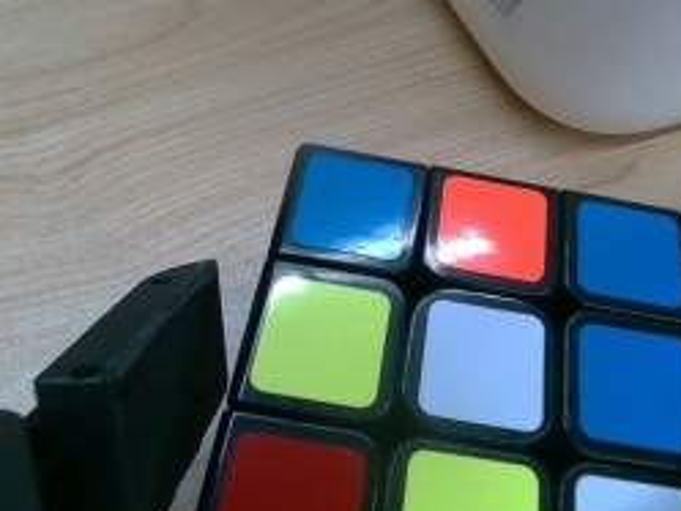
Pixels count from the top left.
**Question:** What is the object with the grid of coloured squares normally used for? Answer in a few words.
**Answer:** Solving as a puzzle

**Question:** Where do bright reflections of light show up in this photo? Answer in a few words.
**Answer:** On the glossy coloured squares

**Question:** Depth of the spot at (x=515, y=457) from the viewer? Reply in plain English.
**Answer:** The depth is 5.6 cm.

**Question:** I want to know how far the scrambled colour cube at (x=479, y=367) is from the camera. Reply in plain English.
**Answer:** 6.0 cm.

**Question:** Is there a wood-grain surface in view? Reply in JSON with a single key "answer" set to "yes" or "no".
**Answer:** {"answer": "yes"}

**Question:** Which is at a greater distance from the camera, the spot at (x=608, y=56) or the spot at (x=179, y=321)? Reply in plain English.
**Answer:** Farther: the spot at (x=608, y=56)

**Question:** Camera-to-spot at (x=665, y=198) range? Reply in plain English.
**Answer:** Somewhere near 15.0 cm.

